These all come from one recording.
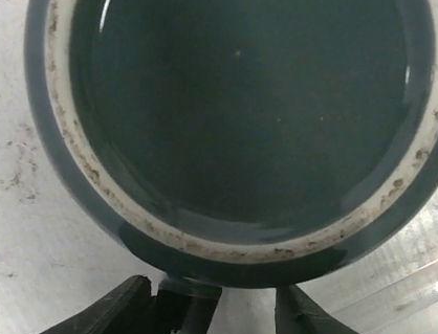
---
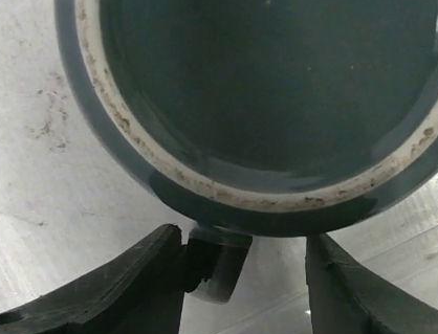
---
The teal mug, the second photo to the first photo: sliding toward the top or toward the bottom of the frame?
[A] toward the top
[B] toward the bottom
[B] toward the bottom

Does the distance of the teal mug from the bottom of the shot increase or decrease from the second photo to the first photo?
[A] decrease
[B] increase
[A] decrease

